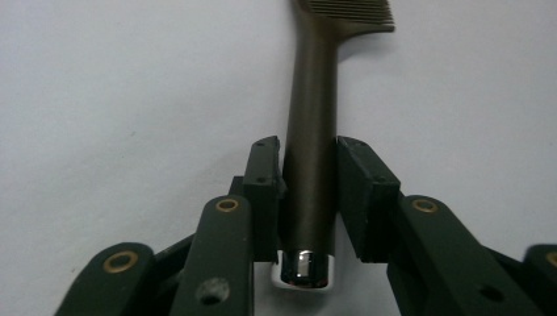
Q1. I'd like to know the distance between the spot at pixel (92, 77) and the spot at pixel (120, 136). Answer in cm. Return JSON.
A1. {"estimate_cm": 3.6}

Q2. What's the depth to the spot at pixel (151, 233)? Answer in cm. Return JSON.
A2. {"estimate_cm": 10.2}

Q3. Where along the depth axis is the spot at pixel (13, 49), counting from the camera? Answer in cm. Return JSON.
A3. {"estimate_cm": 13.4}

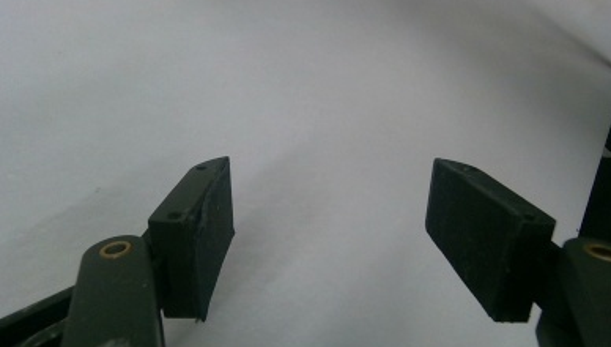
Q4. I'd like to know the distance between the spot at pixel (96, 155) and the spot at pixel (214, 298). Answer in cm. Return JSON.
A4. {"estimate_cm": 7.2}

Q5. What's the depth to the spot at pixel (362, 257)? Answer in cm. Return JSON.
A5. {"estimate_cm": 15.2}

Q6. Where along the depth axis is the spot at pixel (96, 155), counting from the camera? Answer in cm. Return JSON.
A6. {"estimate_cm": 13.1}

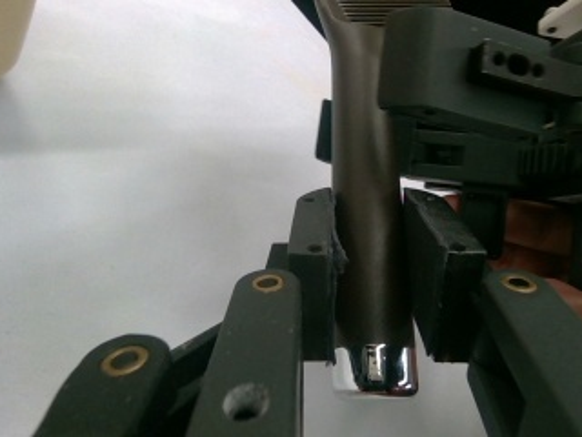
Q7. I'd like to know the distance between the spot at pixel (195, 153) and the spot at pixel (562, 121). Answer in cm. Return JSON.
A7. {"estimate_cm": 17.2}

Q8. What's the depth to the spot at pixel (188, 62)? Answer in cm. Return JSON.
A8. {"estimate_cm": 26.3}

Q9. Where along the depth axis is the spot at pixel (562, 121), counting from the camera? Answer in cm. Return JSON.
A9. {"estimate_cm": 8.8}

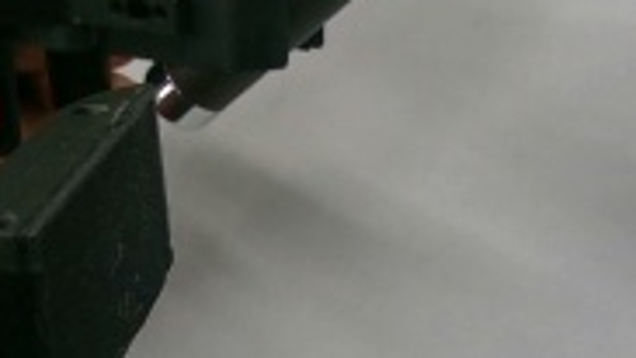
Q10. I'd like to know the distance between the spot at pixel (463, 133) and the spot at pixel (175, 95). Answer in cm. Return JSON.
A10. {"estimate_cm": 10.5}

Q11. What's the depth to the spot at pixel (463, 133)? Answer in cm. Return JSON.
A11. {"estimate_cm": 23.9}

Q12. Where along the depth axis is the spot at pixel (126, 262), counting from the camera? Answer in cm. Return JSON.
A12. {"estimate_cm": 9.0}

